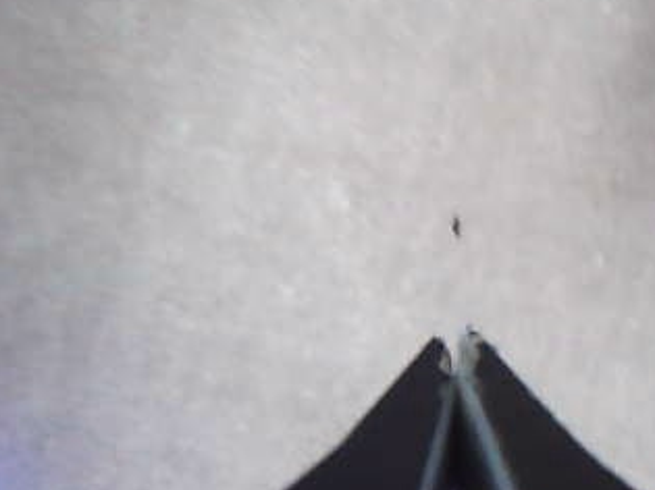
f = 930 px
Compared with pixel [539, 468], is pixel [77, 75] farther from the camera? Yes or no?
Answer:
Yes
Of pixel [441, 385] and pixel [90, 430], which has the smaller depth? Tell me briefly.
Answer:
Pixel [441, 385] and pixel [90, 430] differ in depth, and the closer of them is pixel [441, 385].
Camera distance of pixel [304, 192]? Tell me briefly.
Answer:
Relative to the camera, pixel [304, 192] sits at a depth of 30.1 cm.
